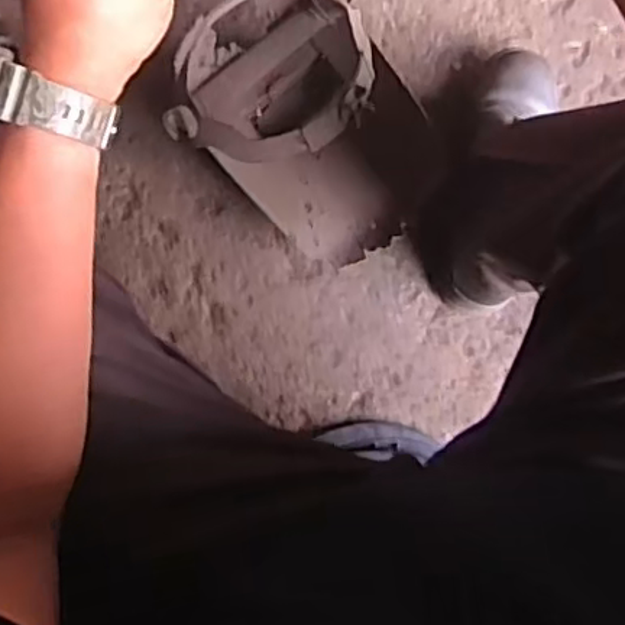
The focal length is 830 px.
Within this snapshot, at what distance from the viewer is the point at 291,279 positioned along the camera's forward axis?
3.011 feet

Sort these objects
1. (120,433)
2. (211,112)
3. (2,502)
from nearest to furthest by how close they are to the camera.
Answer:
1. (2,502)
2. (120,433)
3. (211,112)

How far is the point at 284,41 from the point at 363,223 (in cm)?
21.2

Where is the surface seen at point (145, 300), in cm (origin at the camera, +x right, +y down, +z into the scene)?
(-18.2, -1.5, 89.9)

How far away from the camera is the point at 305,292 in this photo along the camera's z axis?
0.922 m

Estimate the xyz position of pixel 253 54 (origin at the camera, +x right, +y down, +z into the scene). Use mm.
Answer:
(-62, -274, 858)

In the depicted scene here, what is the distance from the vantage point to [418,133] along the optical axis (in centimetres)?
84.2

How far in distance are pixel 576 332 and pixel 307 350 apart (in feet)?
1.354

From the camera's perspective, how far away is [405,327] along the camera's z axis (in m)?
0.933

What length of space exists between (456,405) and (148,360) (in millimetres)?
487

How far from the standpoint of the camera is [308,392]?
36.44 inches

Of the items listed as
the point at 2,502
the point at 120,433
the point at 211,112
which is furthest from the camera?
the point at 211,112

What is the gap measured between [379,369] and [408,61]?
34.8 centimetres

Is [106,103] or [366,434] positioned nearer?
[106,103]

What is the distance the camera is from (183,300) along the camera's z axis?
907 millimetres

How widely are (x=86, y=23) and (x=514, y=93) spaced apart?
2.001 feet

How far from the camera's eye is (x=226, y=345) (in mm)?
914

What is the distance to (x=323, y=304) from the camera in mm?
925

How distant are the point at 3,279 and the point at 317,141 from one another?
16.35 inches

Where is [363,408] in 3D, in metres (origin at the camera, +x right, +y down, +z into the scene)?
(0.057, 0.106, 0.932)

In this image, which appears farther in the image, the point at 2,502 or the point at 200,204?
the point at 200,204

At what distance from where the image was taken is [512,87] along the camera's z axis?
2.903 ft

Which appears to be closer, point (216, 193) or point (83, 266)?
point (83, 266)
